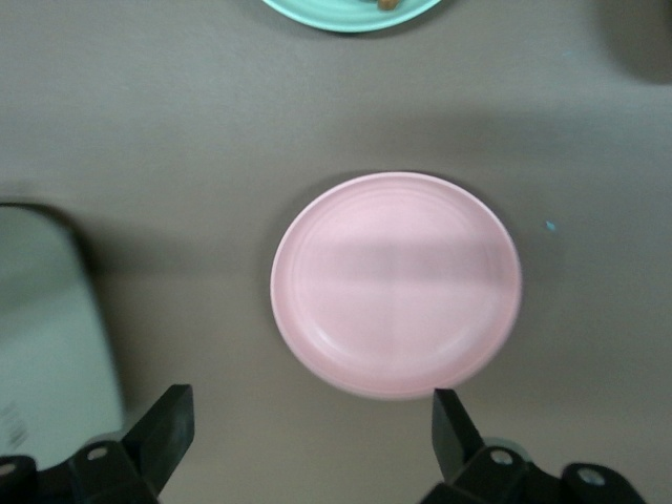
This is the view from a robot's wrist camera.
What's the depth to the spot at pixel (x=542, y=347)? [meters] 0.366 m.
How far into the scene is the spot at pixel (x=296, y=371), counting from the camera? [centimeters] 39.0 cm.
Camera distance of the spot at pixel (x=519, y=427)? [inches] 15.7 in.
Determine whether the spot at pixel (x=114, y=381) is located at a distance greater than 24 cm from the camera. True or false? True.
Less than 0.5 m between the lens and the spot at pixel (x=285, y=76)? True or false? True.
